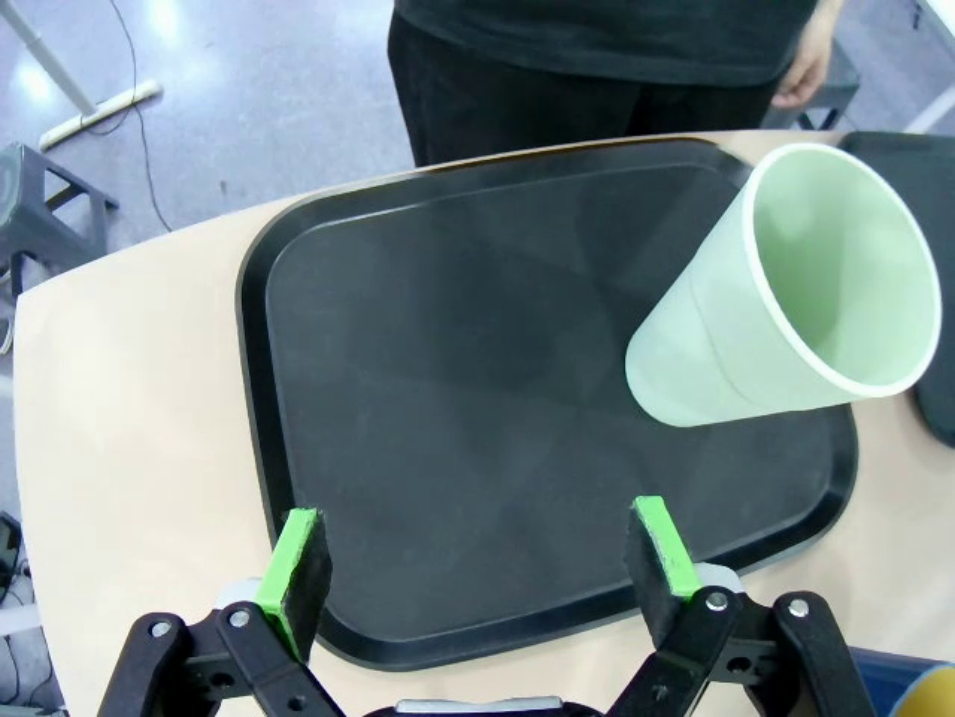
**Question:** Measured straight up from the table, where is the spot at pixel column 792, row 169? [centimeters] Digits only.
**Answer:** 16.6

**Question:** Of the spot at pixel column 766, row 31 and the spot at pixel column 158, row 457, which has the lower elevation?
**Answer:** spot at pixel column 158, row 457

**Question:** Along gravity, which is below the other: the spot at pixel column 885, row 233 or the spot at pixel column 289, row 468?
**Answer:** spot at pixel column 289, row 468

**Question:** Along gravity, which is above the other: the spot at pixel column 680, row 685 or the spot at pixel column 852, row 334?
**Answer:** spot at pixel column 680, row 685

